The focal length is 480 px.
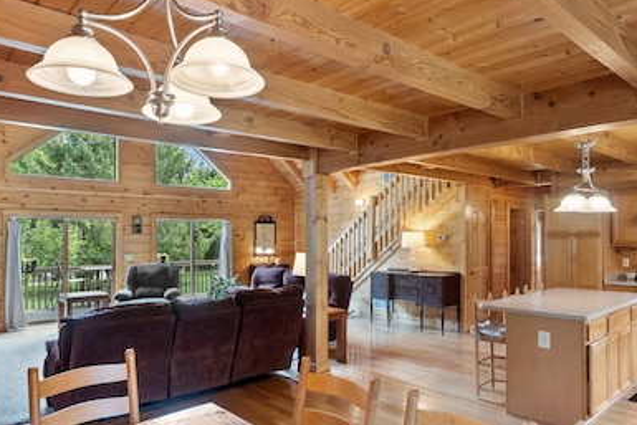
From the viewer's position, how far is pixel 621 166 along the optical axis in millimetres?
6440

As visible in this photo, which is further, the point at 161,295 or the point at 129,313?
the point at 161,295

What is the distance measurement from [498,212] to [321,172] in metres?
4.26

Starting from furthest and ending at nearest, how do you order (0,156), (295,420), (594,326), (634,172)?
(0,156) → (634,172) → (594,326) → (295,420)

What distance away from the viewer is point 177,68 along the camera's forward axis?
1637 mm

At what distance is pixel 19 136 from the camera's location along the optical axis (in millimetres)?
7847

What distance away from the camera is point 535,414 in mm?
3781

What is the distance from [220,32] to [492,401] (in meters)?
3.97

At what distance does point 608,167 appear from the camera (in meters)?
6.51

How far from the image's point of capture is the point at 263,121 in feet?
13.8

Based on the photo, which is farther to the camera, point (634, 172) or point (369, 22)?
point (634, 172)

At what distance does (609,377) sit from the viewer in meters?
3.89

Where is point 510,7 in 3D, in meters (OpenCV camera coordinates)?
(0.89, -0.94, 2.29)

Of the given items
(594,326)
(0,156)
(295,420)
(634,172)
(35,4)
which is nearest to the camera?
(295,420)

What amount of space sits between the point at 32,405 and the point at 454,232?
6777mm

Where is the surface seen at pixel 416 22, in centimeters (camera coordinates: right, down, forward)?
(48, -93, 244)

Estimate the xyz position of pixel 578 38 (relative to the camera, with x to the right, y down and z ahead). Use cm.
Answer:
(113, -75, 214)

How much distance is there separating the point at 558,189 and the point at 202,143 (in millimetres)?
5218

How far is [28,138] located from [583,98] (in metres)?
7.97

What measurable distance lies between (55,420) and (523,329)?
11.3 feet

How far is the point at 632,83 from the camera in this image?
9.33ft

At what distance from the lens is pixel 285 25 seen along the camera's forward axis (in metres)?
2.09
